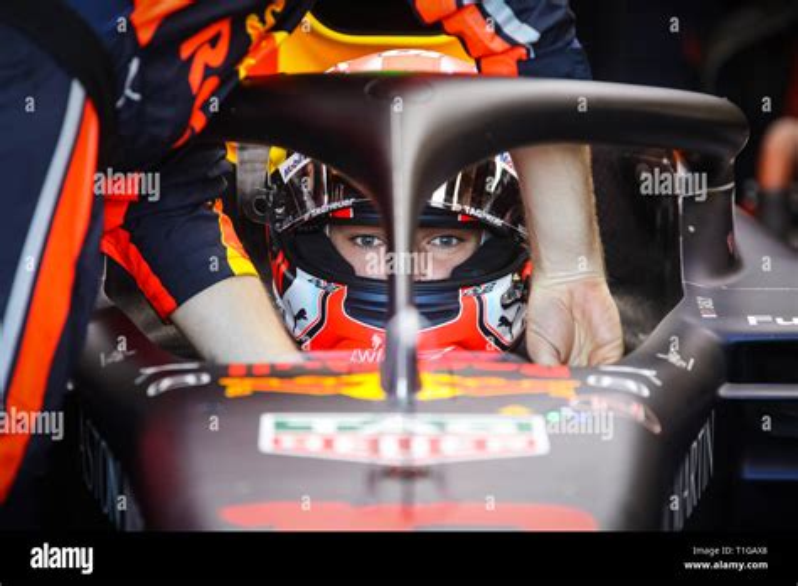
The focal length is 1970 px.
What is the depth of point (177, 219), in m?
1.88
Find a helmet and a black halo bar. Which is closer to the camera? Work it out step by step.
Helmet: at (364, 300), depth ~ 203.4 cm
Black halo bar: at (462, 135), depth ~ 167.0 cm
Comparison: 167.0 < 203.4
Closer to the camera: black halo bar
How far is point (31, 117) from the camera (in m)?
1.63
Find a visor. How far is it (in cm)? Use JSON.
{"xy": [349, 204], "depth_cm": 200.6}
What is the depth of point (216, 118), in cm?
176.5
